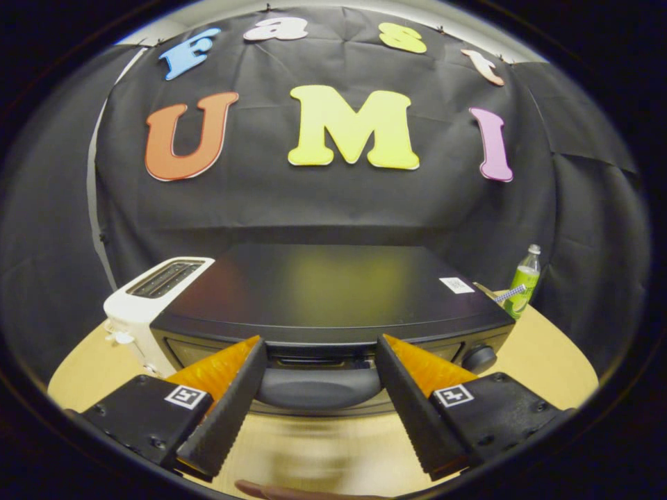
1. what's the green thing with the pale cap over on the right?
it's a plastic drink bottle.
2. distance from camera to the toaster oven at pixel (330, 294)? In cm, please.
20.1
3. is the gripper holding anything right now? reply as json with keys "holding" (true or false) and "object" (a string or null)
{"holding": false, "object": null}
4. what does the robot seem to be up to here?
it looks like it's reaching for the handle on the front of the appliance, maybe to open it.
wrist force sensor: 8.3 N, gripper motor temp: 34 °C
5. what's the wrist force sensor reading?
the wrist force sensor reads 8.3 N.
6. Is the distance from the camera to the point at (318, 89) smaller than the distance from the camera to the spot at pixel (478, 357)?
No.
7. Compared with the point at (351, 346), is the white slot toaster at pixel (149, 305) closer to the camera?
No.
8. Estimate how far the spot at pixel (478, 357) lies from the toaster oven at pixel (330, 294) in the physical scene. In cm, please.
15.5
